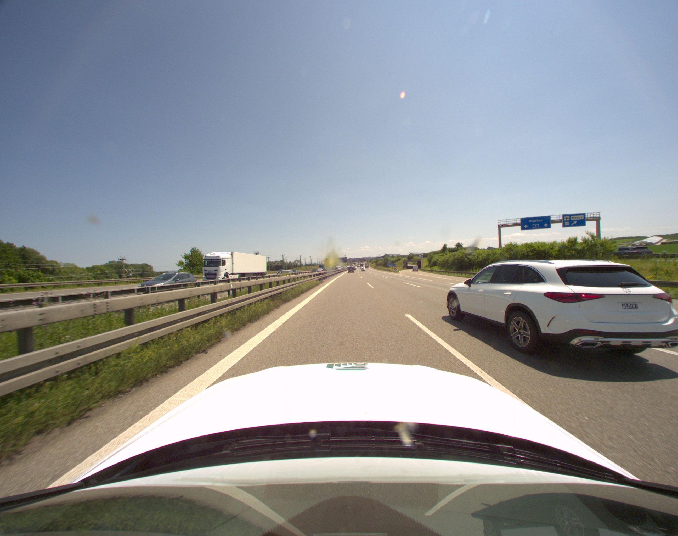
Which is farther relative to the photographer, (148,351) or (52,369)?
(148,351)

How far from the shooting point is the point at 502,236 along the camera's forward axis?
53.4 meters

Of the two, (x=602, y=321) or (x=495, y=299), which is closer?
(x=602, y=321)

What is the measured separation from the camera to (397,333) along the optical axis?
19.2ft

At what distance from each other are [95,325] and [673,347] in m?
7.80

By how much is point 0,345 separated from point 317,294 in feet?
39.3

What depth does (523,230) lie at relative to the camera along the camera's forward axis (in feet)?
170

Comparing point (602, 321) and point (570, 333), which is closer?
point (602, 321)

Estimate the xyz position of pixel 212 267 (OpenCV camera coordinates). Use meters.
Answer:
(-16.77, 0.08, 32.47)

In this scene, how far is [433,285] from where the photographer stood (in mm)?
20959

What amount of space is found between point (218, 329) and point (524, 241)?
120ft

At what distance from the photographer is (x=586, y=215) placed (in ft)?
160

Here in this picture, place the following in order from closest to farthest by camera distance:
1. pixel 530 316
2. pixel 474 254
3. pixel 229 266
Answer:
pixel 530 316
pixel 229 266
pixel 474 254

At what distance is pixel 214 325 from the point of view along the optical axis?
5.28 metres

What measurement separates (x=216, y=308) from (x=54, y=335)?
2.78m

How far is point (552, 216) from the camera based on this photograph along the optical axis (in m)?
50.4

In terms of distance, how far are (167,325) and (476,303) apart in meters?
6.46

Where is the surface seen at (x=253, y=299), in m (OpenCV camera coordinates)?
(-3.09, 1.09, 8.64)

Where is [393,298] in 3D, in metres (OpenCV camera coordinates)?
(2.43, 1.57, 12.49)

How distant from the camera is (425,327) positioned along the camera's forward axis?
643 cm

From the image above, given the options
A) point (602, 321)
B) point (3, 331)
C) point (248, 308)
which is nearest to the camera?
point (3, 331)

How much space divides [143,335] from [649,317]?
6.39m

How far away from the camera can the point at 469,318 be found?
6.32m
